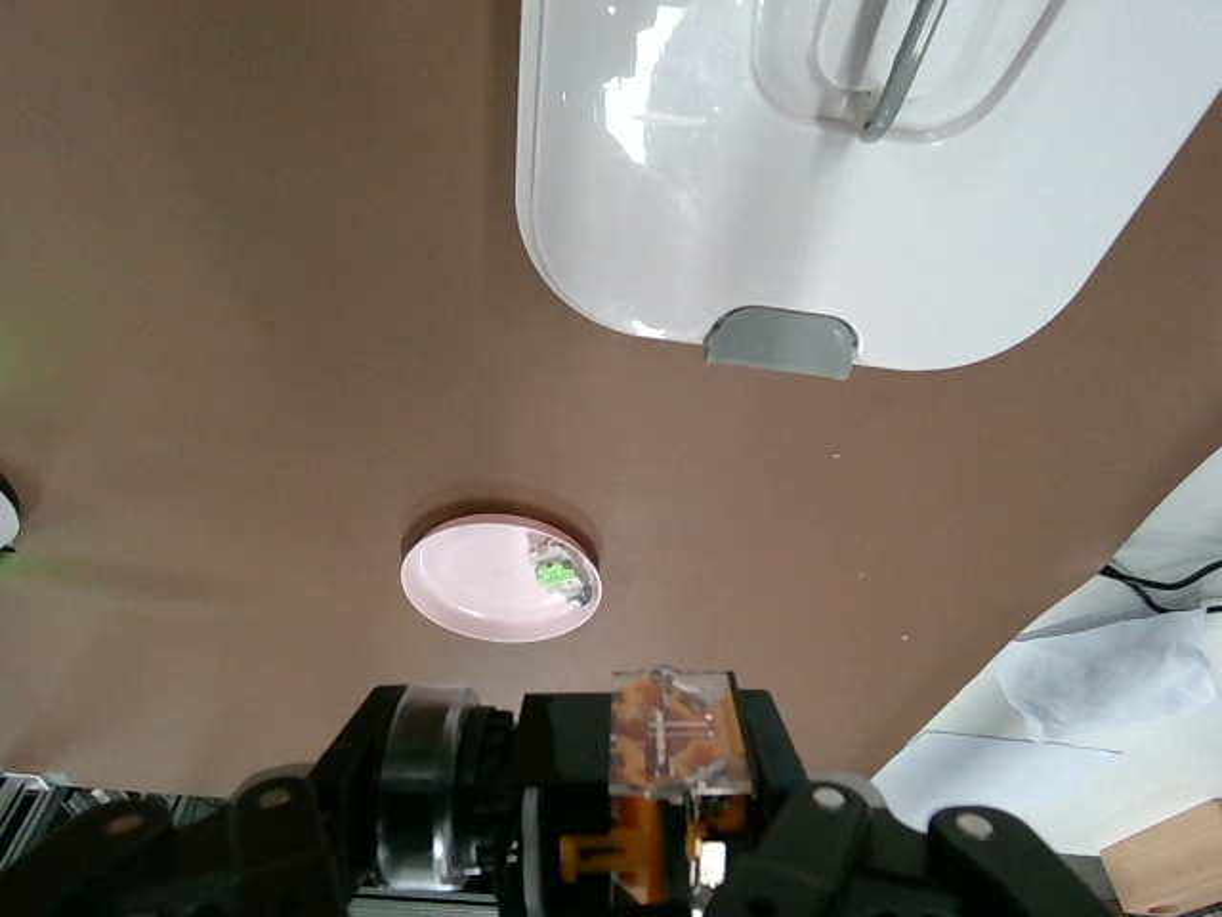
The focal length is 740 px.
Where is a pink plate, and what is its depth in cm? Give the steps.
Location: (468, 574)
Opposite edges: (401, 577), (598, 577)
Size in pixels = 598 − 401 = 197 px
Physical size ≈ 18.0 cm
Depth = focal length × physical size ÷ size in pixels = 740 × 18.0 ÷ 197 = 67.6 cm
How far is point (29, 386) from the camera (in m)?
0.531
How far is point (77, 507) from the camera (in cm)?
62.6
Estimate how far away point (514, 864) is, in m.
0.118
